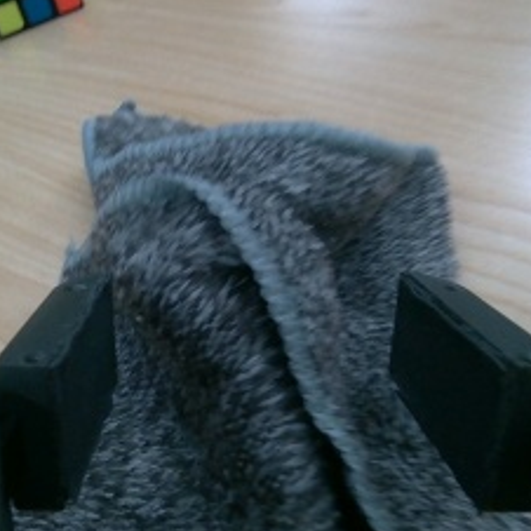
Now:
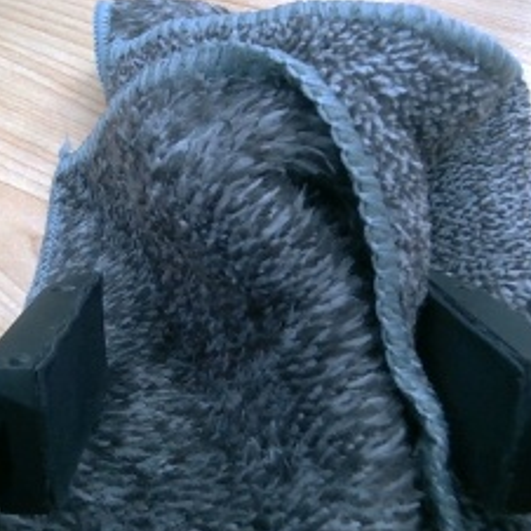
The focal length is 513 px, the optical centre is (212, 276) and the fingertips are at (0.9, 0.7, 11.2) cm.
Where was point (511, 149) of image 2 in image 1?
[432, 224]
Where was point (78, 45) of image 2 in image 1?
[72, 145]
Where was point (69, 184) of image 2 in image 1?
[75, 276]
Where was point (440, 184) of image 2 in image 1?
[376, 256]
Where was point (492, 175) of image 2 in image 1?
[417, 247]
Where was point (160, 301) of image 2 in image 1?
[149, 372]
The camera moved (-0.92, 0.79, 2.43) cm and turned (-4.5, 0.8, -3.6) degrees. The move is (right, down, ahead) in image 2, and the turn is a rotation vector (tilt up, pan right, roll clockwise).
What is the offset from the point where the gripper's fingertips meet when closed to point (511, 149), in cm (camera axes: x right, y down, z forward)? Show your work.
Same point in image 1: (432, 224)
Lens distortion: small
Corrected for the turn = (432, 224) rotated by (4.5, -0.8, 3.6) degrees = (430, 197)
Shift in x = 430 - 511 = -81 px
Pixels from centre = 430 - 212 = 218 px
Depth = (focal length · move right - pixels from centre · move ahead) / shift = (513 · (-0.92) - 218 · 2.43) / (-81) = (-471.96 - 529.74) / (-81) = -1001.7 / (-81) = 12.4 cm
Right of the camera = (x - centre x) · depth / focal length = (511 - 212) · 12.4 / 513 = 7.2 cm
Down from the camera = (y - centre y) · depth / focal length = (149 - 276) · 12.4 / 513 = -3.1 cm
Offset = (right, down, depth) - fingertips = (7.2, -3.1, 12.4) - (0.9, 0.7, 11.2) = (6.3, -3.8, 1.2) cm
Between the fingers? no
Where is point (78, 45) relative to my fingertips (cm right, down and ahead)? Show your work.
Same point in image 1: (72, 145)
Lens distortion: small
Corrected for the turn = (72, 145) rotated by (4.5, -0.8, 3.6) degrees = (71, 91)
Shift in y = 91 - 45 = 46 px
Pixels from centre = 91 - 276 = -185 px
Depth = (focal length · move down - pixels from centre · move ahead) / shift = (513 · 0.79 - (-185) · 2.43) / 46 = (405.27 - (-449.55)) / 46 = 854.82 / 46 = 18.6 cm
Right of the camera = (x - centre x) · depth / focal length = (78 - 212) · 18.6 / 513 = -4.9 cm
Down from the camera = (y - centre y) · depth / focal length = (45 - 276) · 18.6 / 513 = -8.4 cm
Offset = (right, down, depth) - fingertips = (-4.9, -8.4, 18.6) - (0.9, 0.7, 11.2) = (-5.8, -9.1, 7.4) cm
Between the fingers? no
